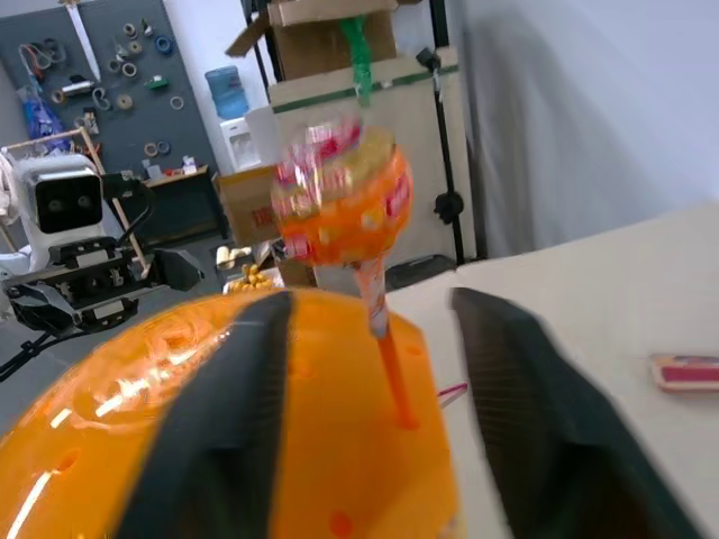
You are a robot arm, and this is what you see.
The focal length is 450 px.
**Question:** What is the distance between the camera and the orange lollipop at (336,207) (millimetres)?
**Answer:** The orange lollipop at (336,207) sits about 94 mm away.

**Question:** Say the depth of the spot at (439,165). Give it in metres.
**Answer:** That's 1.029 m.

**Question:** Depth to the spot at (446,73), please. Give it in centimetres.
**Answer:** Roughly 95.6 cm from the viewpoint.

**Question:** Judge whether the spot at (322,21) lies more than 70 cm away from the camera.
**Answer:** yes

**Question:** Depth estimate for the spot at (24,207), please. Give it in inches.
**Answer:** Close to 11.7 in.

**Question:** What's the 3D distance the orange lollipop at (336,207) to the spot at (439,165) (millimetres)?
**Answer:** My estimate is 984 mm.

